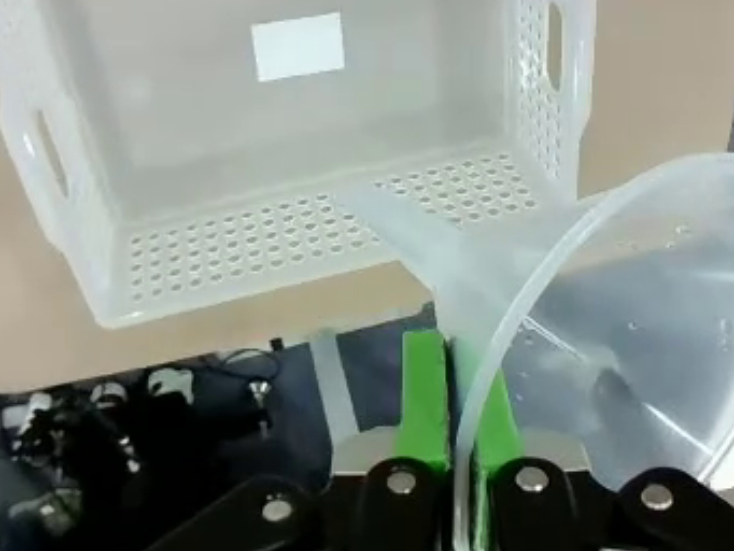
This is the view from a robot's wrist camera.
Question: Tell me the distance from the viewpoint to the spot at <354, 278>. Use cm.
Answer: 55.1 cm.

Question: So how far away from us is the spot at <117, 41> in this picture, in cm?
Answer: 40.1 cm.

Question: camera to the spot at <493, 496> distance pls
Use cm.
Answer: 10.5 cm.

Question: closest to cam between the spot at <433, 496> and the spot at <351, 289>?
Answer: The spot at <433, 496>.

